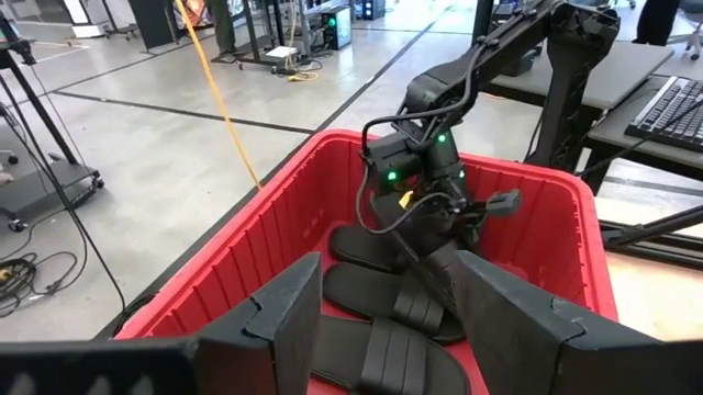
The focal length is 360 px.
Q1. camera-to-surface at (344,45) minus camera-to-surface at (330,312)? (Unit: metres)
A1. about 4.37 metres

Q2. Would you say the surface at (148,324) or the surface at (348,19) is farther from the camera?
A2. the surface at (348,19)

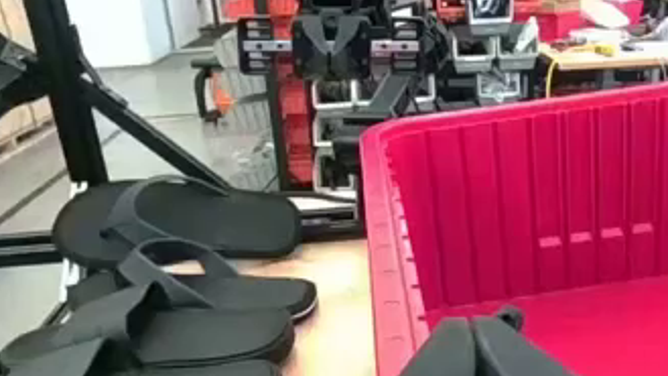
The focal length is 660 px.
Q3. camera-to-surface at (1,11) minus camera-to-surface at (498,226)? (Unit: metres)
A3. about 3.11 metres

Q4. Would you say the surface at (346,255) or the surface at (236,3) is farther from the camera?
A4. the surface at (236,3)

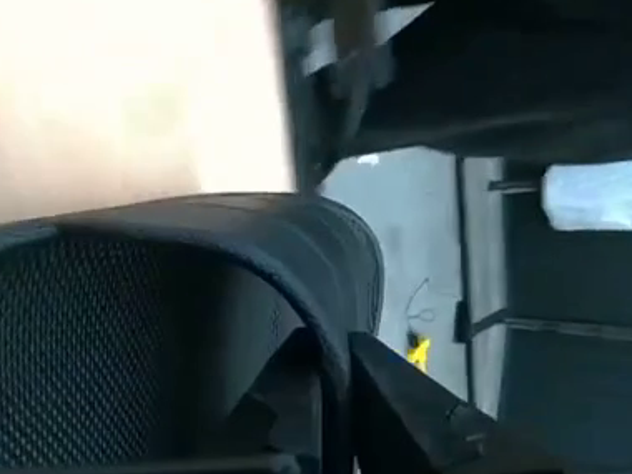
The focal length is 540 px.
Q5. Would you say the surface at (100,132) or the surface at (616,323) is farther from the camera?
A5. the surface at (616,323)

